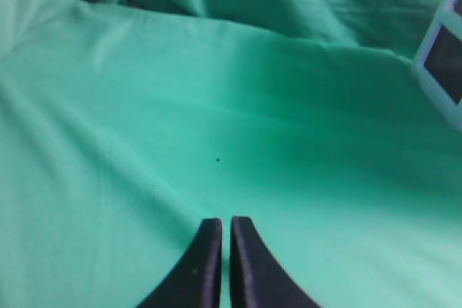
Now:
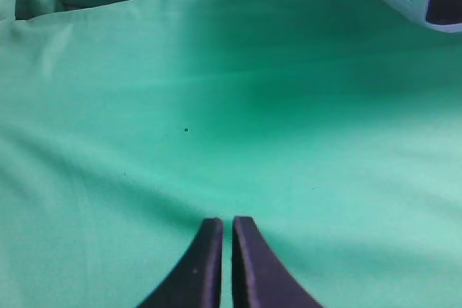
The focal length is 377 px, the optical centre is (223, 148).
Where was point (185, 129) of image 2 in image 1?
[217, 159]
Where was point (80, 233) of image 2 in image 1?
[97, 230]
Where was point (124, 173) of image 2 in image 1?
[150, 184]
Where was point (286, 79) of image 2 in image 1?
[320, 141]
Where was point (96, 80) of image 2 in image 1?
[143, 83]
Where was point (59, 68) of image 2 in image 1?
[111, 60]
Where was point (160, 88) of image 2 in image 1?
[201, 110]
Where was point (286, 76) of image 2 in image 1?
[321, 138]
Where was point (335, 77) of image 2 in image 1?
[366, 154]
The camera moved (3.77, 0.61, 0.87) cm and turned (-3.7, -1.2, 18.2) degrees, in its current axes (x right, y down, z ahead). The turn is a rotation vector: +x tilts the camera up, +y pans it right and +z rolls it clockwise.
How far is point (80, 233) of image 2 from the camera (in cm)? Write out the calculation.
Match in image 1: (97, 230)
Lens distortion: small
Corrected for the turn = (97, 230) rotated by (3.7, 1.2, -18.2) degrees = (135, 238)
Parallax in x = 135 - 80 = 55 px
Pixels from centre = 135 - 223 = -88 px
Depth = (focal length * move right - pixels from centre * move ahead) / parallax = (377 * 3.77 - (-88) * 0.87) / 55 = (1421.29 - (-76.56)) / 55 = 1497.85 / 55 = 27.2 cm
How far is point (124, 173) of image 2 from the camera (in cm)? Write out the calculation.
Match in image 1: (150, 184)
Lens distortion: small
Corrected for the turn = (150, 184) rotated by (3.7, 1.2, -18.2) degrees = (169, 179)
Parallax in x = 169 - 124 = 45 px
Pixels from centre = 169 - 223 = -54 px
Depth = (focal length * move right - pixels from centre * move ahead) / parallax = (377 * 3.77 - (-54) * 0.87) / 45 = (1421.29 - (-46.98)) / 45 = 1468.27 / 45 = 32.6 cm
